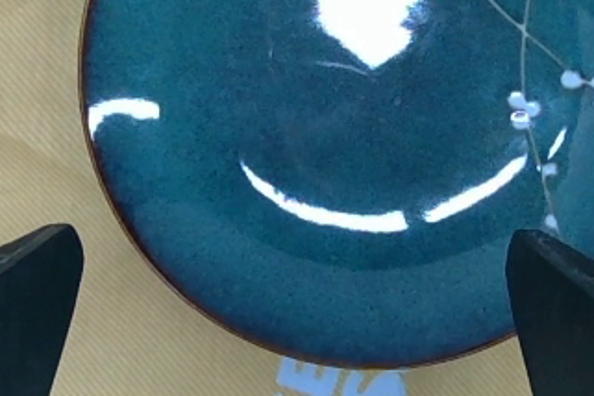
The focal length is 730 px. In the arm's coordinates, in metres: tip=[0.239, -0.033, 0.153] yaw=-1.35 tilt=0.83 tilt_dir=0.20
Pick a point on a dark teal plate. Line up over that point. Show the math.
Dark teal plate: at (330, 119)
Where the gripper would land: (297, 185)
Error right in the image ≈ 0.013 m
Error up in the image ≈ 0.025 m
Image right, in the arm's axes = (cos(yaw), sin(yaw)) = (cos(-1.35), sin(-1.35)) = (0.219, -0.976)
Image up, in the arm's axes = (-sin(yaw), cos(yaw)) = (0.976, 0.219)
Move = error right * image right + error up * image up = 0.013 * (0.219, -0.976) + 0.025 * (0.976, 0.219) = (0.027, -0.007) m
Goal = tip + move = (0.239, -0.033) + (0.027, -0.007) = (0.266, -0.040) m
Length of the move = sqrt(0.027^2 + (-0.007)^2) = 0.028 m
Lined up to begin with (within 0.02 m)? 0.028 >= 0.02, so no
